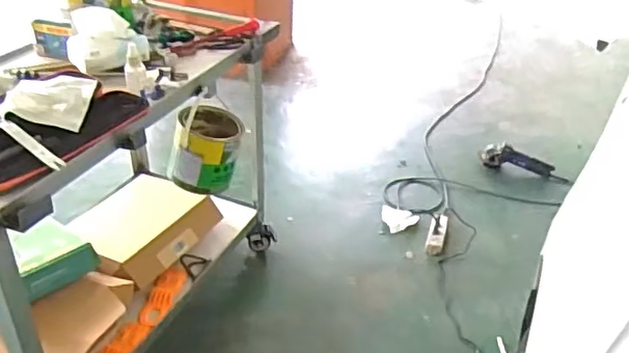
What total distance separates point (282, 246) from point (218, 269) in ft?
0.766

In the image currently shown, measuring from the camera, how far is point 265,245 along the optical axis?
195.1 centimetres

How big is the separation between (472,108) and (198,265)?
61.76 inches

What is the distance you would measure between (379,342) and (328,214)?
0.584 metres

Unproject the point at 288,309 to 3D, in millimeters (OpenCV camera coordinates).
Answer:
(-78, 392, 1774)

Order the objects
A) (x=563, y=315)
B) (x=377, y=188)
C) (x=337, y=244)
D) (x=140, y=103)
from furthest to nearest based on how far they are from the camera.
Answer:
(x=377, y=188), (x=337, y=244), (x=140, y=103), (x=563, y=315)

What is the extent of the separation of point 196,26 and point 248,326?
83.8 cm

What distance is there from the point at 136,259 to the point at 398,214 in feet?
3.068

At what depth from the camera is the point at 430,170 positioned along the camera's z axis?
241.1 cm

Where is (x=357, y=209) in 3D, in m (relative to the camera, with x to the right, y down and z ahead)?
(0.154, 0.117, 2.163)

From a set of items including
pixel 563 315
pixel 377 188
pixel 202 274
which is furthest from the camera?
pixel 377 188

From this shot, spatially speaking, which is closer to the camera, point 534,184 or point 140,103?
point 140,103

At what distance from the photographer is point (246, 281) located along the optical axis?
1.844 m

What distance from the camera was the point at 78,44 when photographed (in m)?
1.362

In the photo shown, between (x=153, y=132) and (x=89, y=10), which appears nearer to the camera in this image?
(x=89, y=10)

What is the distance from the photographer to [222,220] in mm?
1817

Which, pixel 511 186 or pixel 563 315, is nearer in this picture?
pixel 563 315

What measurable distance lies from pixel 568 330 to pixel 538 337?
36 millimetres

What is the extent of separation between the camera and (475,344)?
1.678m

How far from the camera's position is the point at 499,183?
2.414m

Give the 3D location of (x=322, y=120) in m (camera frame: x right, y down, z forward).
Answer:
(0.037, -0.265, 2.885)

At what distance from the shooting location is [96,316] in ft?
4.571

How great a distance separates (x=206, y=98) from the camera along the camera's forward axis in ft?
4.612
